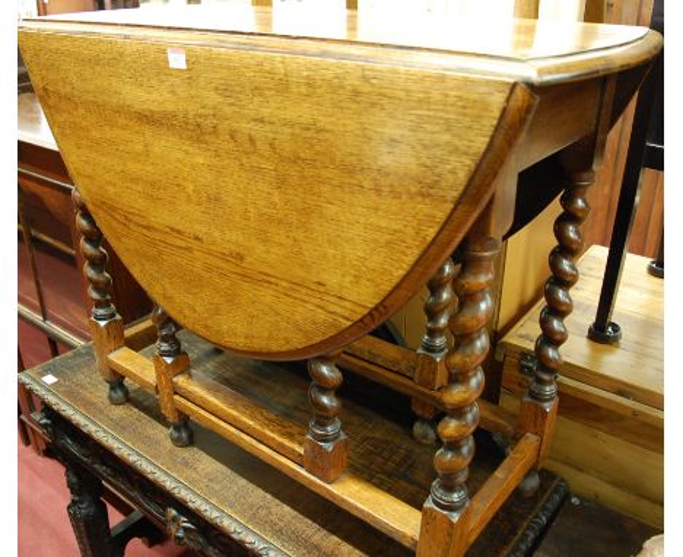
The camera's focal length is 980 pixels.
Of pixel (397, 423) and the carved table leg at (555, 314), which is a longer way from the camera?
Answer: Pixel (397, 423) lies farther out.
Of pixel (257, 228) and pixel (429, 359), which is a longer way from the camera?
Answer: Pixel (429, 359) lies farther out.
the camera and pixel (308, 311) more than 300 cm apart?
Answer: no
What's the spatial distance between pixel (257, 228) and the carved table leg at (555, 314)?
Answer: Best guess: 58 cm.
Estimate, in the real 3D scene, the distance from pixel (308, 311) to pixel (397, 423).
Answer: ~59 cm
